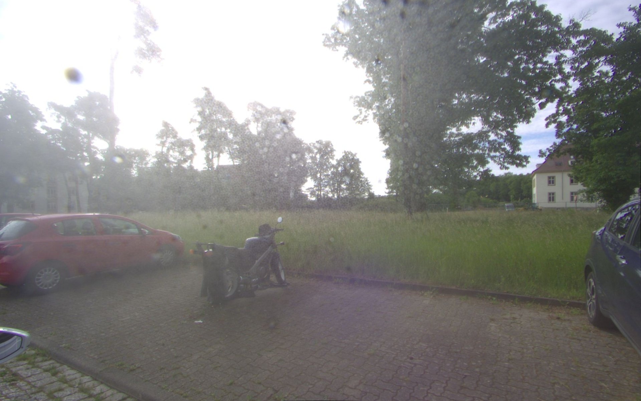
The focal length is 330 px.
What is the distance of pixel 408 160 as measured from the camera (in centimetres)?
2083

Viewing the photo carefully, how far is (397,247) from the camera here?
22.5 feet

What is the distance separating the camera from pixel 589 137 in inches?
1567

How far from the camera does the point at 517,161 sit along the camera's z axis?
25732mm

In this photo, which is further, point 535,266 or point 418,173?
point 418,173

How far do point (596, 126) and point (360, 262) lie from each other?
4352cm

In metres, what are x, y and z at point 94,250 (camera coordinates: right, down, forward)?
(-4.82, 0.89, 6.97)

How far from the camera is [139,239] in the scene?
7815 millimetres

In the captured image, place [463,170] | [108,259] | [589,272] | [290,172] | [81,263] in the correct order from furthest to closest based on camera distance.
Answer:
[290,172]
[463,170]
[108,259]
[81,263]
[589,272]

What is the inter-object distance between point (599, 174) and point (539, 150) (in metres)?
7.56

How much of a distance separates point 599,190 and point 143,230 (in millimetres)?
47729

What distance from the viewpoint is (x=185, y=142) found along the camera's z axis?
247ft

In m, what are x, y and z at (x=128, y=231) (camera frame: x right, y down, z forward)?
(-4.66, 0.58, 7.94)

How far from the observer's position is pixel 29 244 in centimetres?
603

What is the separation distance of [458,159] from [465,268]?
70.2 ft

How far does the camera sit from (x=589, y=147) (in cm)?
3996

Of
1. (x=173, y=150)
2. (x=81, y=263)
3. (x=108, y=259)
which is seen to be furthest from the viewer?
(x=173, y=150)

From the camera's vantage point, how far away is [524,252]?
20.4 ft

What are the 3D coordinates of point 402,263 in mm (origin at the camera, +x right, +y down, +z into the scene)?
(1695, 1145, 6845)

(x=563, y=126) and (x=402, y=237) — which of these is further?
(x=563, y=126)

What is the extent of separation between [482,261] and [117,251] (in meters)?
7.69

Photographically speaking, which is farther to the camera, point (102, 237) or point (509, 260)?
point (102, 237)

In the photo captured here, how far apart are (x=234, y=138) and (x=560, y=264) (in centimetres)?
6860
